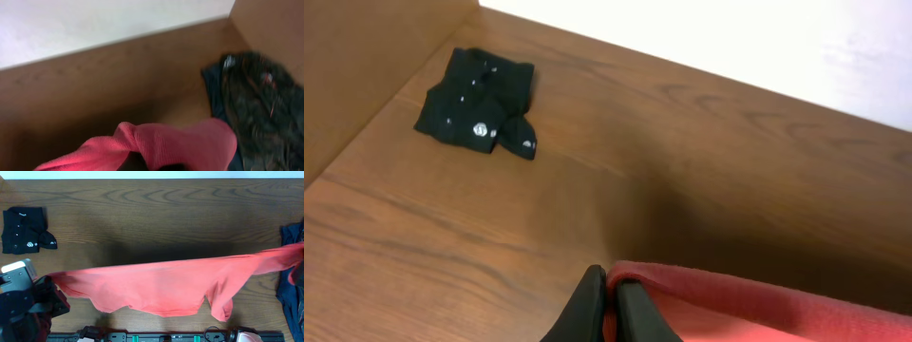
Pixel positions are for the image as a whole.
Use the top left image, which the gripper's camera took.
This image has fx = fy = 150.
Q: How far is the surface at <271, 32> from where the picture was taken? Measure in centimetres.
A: About 57.1 centimetres
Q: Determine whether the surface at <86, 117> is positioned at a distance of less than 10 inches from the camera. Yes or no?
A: No
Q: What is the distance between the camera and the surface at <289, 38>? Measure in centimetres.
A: About 51.3 centimetres
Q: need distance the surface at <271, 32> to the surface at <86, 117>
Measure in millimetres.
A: About 780 millimetres
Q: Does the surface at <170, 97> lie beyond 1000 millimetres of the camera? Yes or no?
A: No
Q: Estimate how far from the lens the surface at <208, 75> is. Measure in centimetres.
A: About 62.5 centimetres
